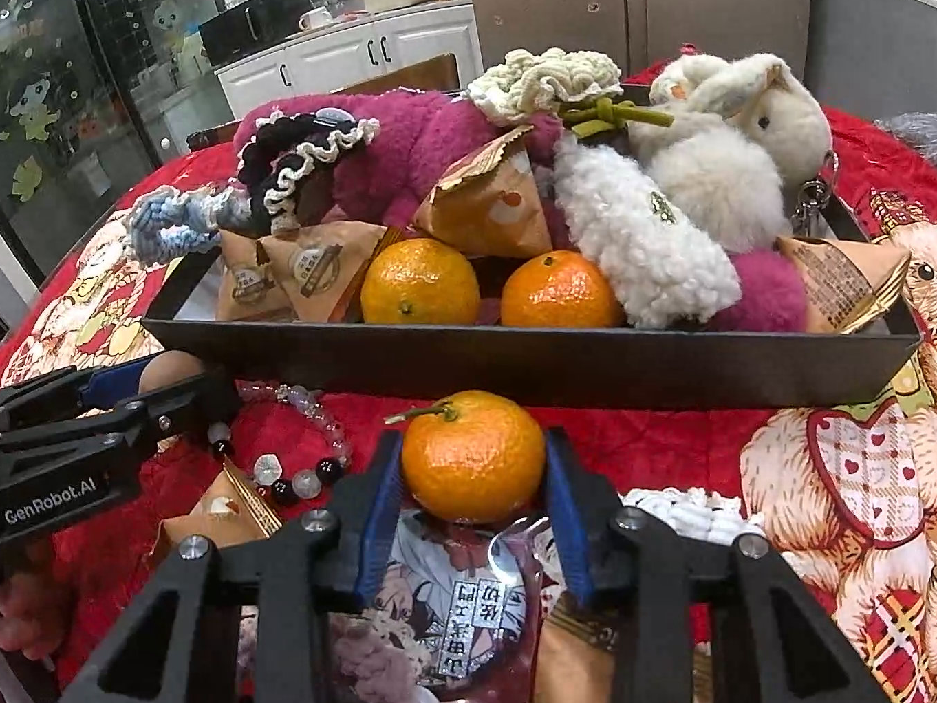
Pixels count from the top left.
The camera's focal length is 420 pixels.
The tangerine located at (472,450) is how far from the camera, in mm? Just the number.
99

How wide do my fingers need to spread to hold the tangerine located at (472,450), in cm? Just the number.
4

